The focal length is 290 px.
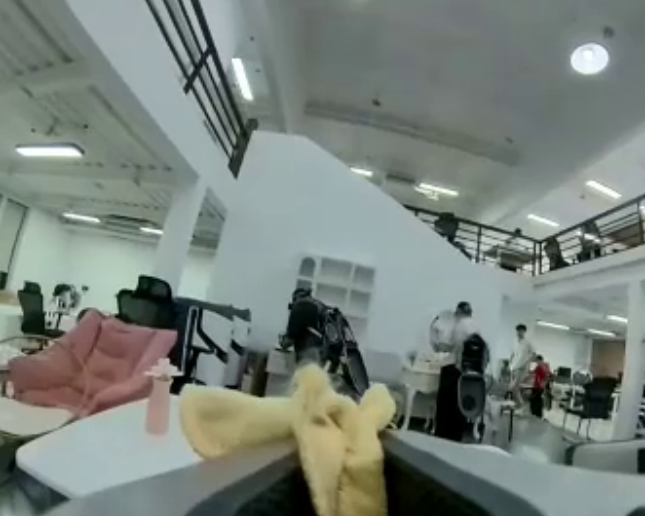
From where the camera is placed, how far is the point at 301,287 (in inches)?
142.32

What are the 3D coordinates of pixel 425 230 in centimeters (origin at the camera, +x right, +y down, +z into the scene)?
(145.8, -40.8, 402.0)

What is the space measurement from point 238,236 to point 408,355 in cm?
271.5

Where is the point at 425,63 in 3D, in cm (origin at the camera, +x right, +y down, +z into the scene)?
(202.7, -407.6, 533.4)

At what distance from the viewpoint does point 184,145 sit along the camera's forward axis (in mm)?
2663

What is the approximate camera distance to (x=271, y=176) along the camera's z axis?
4118 millimetres

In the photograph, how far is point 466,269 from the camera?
400.5 centimetres

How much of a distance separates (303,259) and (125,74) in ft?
8.60

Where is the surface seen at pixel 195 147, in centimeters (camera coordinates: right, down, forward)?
(-129.7, -114.8, 287.1)

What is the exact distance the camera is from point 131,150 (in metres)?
3.19

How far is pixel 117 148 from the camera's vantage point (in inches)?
124.45

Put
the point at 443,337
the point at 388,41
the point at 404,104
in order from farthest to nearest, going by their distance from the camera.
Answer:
the point at 404,104
the point at 388,41
the point at 443,337

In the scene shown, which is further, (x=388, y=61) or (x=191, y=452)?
(x=388, y=61)

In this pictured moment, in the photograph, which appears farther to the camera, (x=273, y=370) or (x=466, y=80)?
(x=466, y=80)

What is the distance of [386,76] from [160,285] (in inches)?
246.21

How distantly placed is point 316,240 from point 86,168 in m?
3.46

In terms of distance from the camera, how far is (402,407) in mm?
3099

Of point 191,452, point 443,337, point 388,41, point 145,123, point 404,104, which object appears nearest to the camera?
point 191,452

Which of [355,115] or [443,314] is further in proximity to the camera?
[355,115]

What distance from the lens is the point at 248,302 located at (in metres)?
3.58

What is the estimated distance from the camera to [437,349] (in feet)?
11.59

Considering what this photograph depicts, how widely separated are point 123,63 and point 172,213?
1631 mm

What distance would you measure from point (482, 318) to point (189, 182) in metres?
4.24
